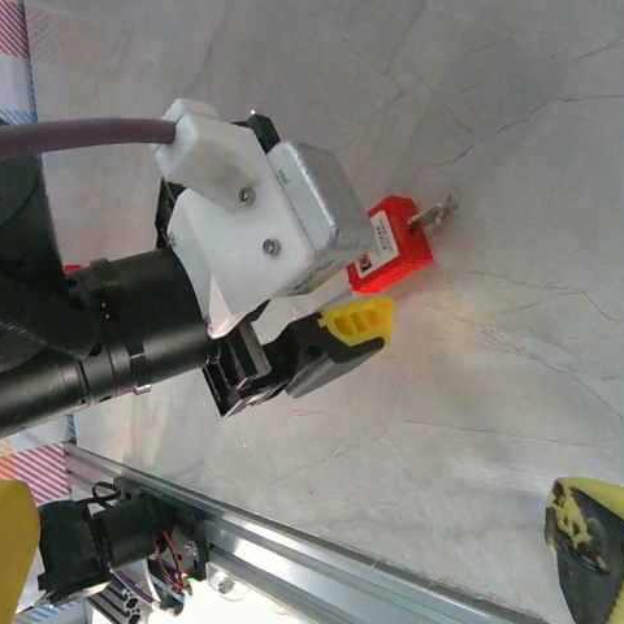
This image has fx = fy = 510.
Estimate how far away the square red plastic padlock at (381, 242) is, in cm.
27.2
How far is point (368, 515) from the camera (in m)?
0.330
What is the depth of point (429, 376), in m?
0.285
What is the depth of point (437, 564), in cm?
29.3
